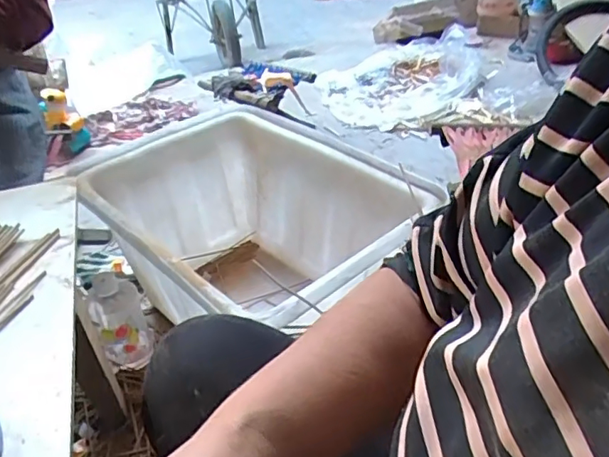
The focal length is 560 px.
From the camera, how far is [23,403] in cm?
46.1

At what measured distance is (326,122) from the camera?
1836 millimetres

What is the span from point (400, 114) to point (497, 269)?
156.5cm

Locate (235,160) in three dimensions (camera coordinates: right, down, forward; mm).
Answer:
(-148, -146, 1198)

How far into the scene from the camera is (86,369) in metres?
0.797

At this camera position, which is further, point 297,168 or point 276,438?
point 297,168

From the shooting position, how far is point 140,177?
1075 mm

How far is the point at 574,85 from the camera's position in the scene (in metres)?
0.231

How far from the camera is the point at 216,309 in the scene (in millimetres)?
734

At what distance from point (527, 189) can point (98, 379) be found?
0.741 meters

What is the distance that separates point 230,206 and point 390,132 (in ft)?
2.224

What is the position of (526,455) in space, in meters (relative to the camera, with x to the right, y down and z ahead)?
(0.070, 0.072, 0.179)

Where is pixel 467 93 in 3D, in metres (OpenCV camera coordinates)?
(0.546, -0.451, 1.874)

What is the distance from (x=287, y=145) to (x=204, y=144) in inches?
6.93

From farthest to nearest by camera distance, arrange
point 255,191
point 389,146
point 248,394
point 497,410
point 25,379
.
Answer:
point 389,146, point 255,191, point 25,379, point 248,394, point 497,410

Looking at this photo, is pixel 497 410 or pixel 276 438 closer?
pixel 497 410

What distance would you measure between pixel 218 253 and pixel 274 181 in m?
0.204

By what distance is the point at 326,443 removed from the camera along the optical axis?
282 mm

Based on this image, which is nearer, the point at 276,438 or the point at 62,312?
the point at 276,438

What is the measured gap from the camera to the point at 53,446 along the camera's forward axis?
43.0cm

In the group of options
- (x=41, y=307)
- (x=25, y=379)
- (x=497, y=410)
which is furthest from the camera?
(x=41, y=307)

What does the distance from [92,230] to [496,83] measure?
140.6 centimetres

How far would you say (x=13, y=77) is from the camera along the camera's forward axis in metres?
0.990
